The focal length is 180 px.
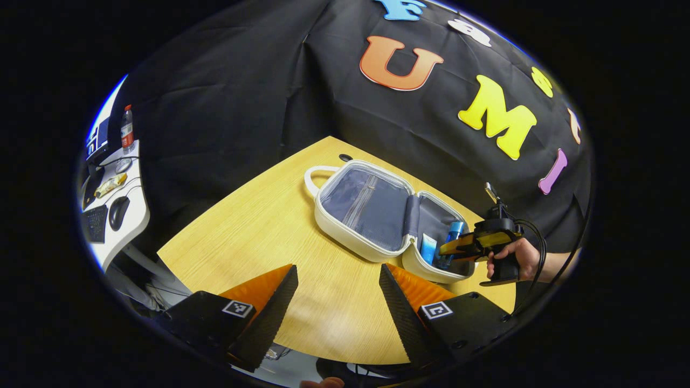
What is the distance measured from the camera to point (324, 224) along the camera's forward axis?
0.959ft

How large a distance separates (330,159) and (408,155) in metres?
0.331

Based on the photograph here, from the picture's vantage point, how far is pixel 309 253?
0.919 feet

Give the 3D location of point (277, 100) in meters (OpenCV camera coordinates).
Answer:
(-0.278, -0.454, 0.571)

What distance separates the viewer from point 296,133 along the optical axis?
0.730 meters

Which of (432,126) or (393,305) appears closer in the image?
(393,305)

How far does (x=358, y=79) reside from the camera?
52.2 centimetres

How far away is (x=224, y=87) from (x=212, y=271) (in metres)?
0.651

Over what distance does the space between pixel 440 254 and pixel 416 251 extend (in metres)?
0.129

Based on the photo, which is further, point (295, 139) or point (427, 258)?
point (295, 139)

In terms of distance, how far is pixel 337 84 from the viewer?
555 millimetres

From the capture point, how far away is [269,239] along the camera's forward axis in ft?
0.887

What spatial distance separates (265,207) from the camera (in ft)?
1.042

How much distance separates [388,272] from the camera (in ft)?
0.404

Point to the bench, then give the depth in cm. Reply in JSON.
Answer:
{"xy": [253, 226], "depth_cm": 27.6}

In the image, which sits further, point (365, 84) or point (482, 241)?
point (365, 84)

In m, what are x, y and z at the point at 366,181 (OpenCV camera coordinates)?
(0.059, -0.044, 0.439)

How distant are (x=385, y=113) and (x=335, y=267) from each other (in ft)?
2.019
